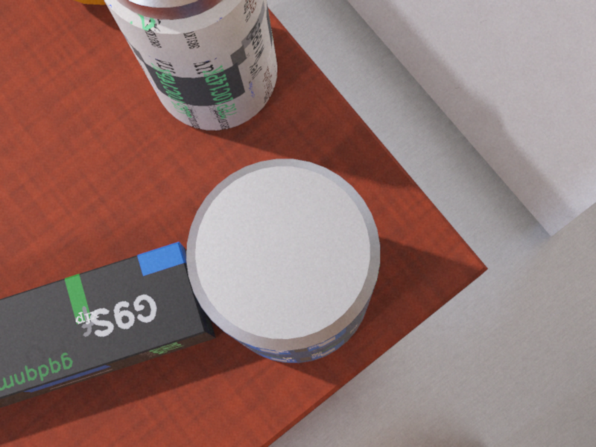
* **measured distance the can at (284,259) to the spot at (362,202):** 37 mm.
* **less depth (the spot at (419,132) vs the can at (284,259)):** The can at (284,259).
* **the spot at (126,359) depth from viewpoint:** 430 mm.
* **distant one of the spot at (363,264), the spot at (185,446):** The spot at (185,446).
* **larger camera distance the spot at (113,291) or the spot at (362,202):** The spot at (113,291).
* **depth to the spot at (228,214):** 362 mm.
